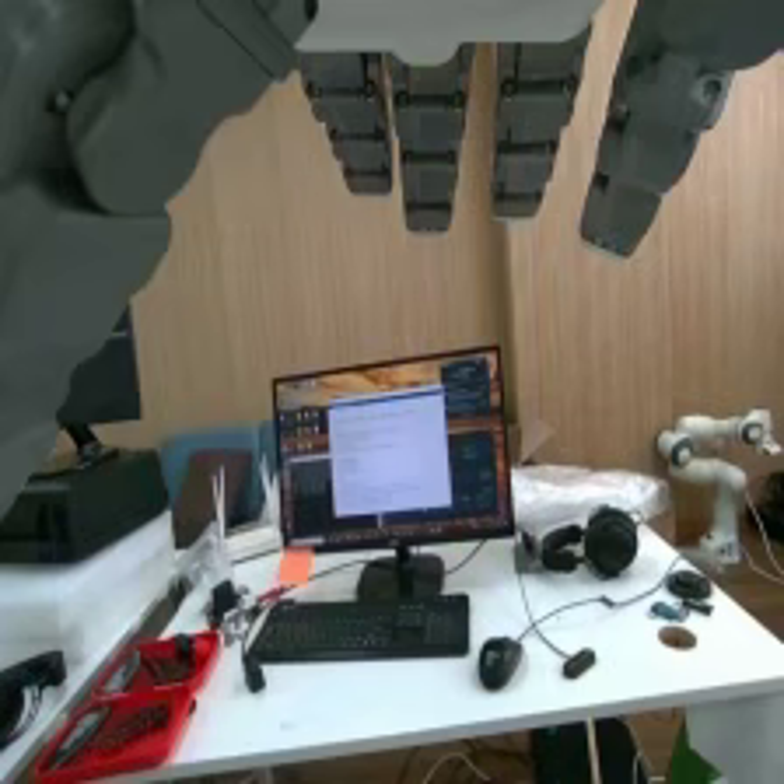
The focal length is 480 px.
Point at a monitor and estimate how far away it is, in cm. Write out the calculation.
Pixel: (400, 456)
Edges: (282, 484), (508, 467)
Apparent size = √((508 - 282)² + (484 - 467)²) = 227 px
Physical size ≈ 52.3 cm
Distance from the camera = focal length · physical size / apparent size = 480 · 52.3 / 227 = 110.6 cm
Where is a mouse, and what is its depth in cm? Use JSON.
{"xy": [498, 659], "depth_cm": 79.8}
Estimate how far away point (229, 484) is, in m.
2.278
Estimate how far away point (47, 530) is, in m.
1.040
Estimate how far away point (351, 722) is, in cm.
76.3
